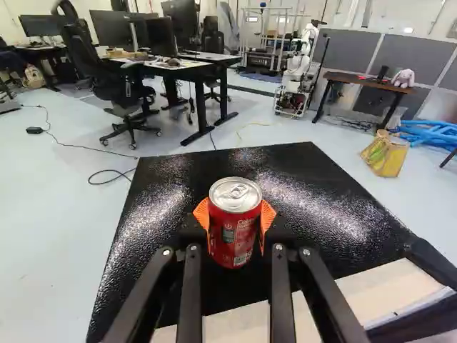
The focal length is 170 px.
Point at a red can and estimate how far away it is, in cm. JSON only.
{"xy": [235, 196], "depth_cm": 13.4}
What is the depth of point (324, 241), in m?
0.26
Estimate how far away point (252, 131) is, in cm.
233.0
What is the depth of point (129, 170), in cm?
157.3
